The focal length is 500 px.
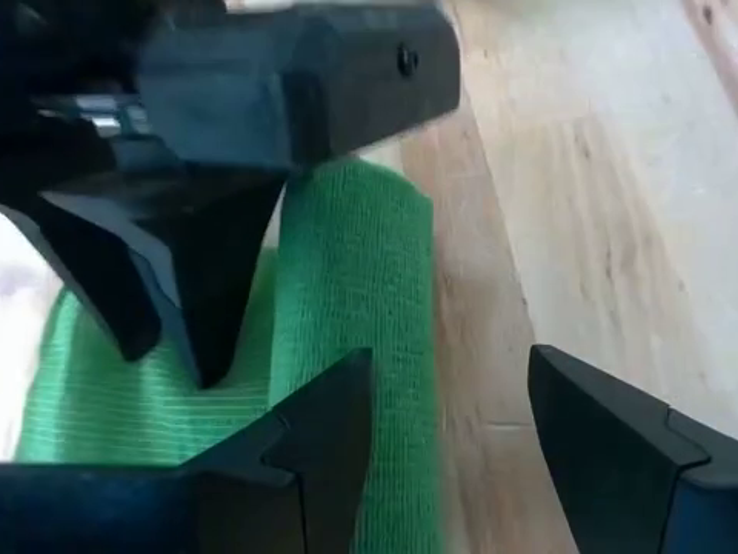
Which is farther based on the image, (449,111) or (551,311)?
(551,311)

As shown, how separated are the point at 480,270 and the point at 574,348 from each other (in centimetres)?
3.6

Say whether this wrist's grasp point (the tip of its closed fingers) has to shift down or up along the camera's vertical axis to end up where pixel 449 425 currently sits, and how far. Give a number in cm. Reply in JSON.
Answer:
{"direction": "down", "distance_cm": 2.1}

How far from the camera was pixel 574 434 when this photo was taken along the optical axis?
79 mm

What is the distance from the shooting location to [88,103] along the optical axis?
0.123m

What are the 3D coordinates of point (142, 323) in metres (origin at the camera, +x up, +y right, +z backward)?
(-0.015, -0.070, -0.159)

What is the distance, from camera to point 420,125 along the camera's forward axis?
10.5 cm

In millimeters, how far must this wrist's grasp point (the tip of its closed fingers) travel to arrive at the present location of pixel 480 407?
36

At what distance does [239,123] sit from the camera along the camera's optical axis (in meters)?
0.085

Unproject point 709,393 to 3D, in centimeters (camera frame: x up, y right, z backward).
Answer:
(-3.0, 8.9, -12.4)

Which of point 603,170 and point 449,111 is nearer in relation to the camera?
point 449,111

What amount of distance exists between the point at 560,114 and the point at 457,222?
5.3 cm

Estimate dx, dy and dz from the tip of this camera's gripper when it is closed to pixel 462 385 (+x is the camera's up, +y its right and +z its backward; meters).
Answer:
(-0.011, 0.010, -0.032)

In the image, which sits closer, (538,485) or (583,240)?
(538,485)

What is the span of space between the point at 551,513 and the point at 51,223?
14.7 cm

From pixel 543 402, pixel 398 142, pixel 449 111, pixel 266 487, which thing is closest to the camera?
pixel 266 487

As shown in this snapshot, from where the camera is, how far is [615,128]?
0.524 feet

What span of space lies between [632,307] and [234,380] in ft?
0.386

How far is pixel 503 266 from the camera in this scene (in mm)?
151

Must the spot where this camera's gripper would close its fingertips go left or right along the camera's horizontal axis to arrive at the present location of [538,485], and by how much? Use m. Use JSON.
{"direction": "right", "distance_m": 0.027}

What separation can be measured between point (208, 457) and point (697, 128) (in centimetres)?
17.0

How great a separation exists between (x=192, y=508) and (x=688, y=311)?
14.1 centimetres

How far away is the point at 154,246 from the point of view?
0.118 m

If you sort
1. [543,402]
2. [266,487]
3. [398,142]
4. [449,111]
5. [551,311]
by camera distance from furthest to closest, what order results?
[398,142] > [551,311] > [449,111] > [543,402] > [266,487]

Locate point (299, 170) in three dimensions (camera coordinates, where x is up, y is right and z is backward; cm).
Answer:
(1.8, -1.1, -8.3)

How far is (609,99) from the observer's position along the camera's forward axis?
16.5 centimetres

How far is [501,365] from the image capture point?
5.50 inches
